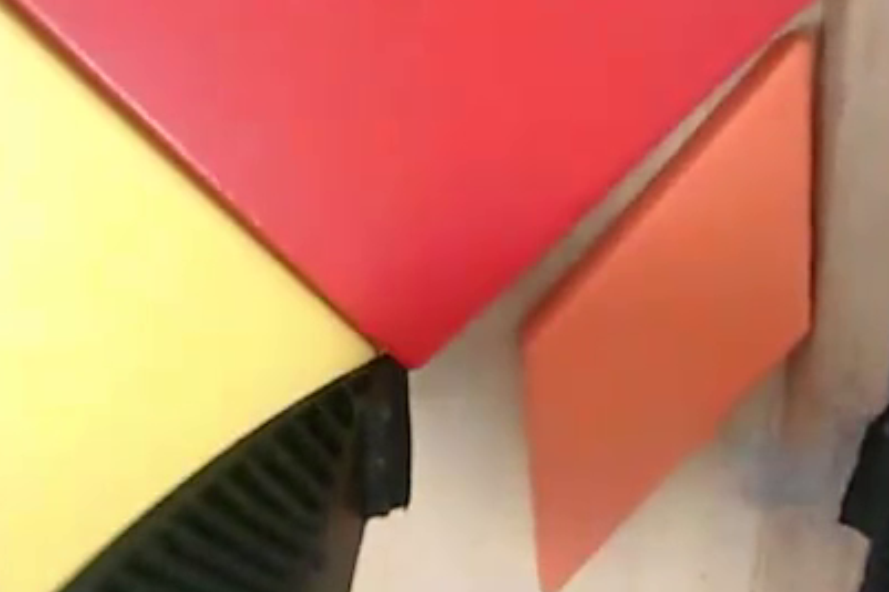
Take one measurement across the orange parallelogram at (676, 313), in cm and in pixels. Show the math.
Actual size ≈ 2.7 cm
Opposite edges: (599, 242), (754, 384)
Apparent size = √((754 − 599)² + (384 − 242)²) = 210 px
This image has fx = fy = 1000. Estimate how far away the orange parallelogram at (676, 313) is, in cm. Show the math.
Distance from the camera = focal length × actual size ÷ apparent size = 1000 × 2.7 ÷ 210 = 12.9 cm
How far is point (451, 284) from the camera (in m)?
0.13
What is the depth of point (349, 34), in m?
0.12
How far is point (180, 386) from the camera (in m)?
0.13
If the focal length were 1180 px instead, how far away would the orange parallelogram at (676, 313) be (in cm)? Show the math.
Distance from the camera = focal length × actual size ÷ apparent size = 1180 × 2.7 ÷ 210 = 15.2 cm
